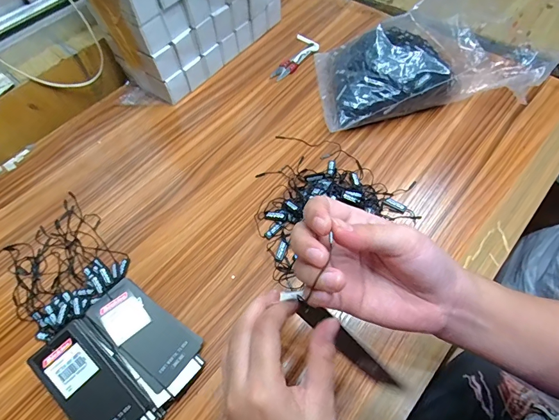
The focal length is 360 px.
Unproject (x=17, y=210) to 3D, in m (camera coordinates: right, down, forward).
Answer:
(-0.353, 0.001, 0.480)

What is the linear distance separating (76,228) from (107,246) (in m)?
0.055

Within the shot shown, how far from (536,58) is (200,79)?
502 mm

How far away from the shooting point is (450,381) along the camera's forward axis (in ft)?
1.319

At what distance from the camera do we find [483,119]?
507 mm

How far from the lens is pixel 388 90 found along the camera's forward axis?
48.1cm

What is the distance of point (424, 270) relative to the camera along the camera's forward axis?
219 mm

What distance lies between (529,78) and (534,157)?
0.115 m

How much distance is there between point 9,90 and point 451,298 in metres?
0.610

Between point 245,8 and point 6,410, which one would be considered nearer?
point 6,410

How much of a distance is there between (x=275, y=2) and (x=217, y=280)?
0.495 meters

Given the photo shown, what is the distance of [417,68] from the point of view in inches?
18.72

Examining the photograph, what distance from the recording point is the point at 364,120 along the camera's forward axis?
0.496 m

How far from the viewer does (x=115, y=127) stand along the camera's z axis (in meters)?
0.555

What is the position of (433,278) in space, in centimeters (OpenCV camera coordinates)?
(9.6, 4.2, 22.1)

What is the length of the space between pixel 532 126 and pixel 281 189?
0.362m

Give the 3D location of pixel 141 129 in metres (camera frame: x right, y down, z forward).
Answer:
(-0.213, -0.124, 0.550)

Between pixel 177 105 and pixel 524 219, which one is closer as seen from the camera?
pixel 524 219

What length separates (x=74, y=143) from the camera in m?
0.541

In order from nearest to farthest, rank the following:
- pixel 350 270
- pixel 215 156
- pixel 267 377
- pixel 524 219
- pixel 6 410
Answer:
pixel 267 377 → pixel 350 270 → pixel 6 410 → pixel 524 219 → pixel 215 156

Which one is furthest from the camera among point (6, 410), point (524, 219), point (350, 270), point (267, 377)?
point (524, 219)

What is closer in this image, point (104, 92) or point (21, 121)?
point (21, 121)

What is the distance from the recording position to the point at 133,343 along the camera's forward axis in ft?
1.134
